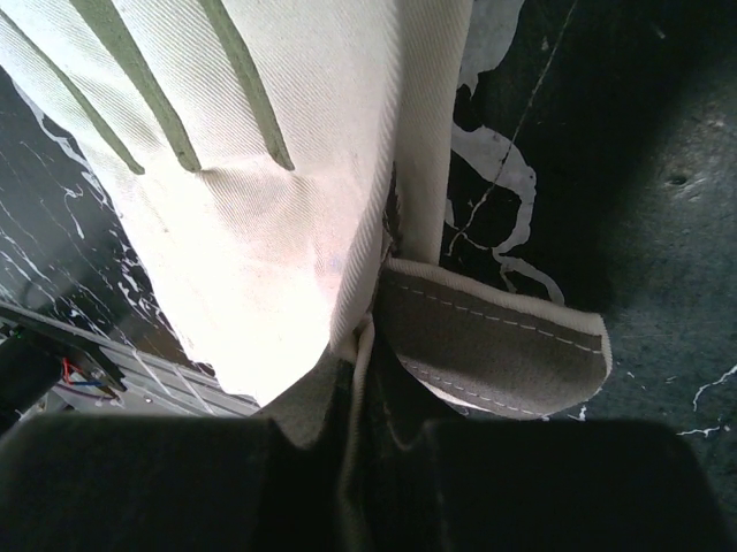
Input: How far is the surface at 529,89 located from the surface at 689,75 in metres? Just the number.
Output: 0.027
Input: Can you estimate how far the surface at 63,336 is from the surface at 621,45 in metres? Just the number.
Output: 0.472
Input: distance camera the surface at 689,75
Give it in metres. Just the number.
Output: 0.076
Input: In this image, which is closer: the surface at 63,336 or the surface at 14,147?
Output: surface at 14,147
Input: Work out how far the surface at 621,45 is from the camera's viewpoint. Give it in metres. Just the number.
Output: 0.078
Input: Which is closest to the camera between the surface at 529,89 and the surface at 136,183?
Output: surface at 529,89
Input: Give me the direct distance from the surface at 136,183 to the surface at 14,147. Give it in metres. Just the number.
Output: 0.106
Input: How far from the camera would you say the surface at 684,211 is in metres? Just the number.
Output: 0.092
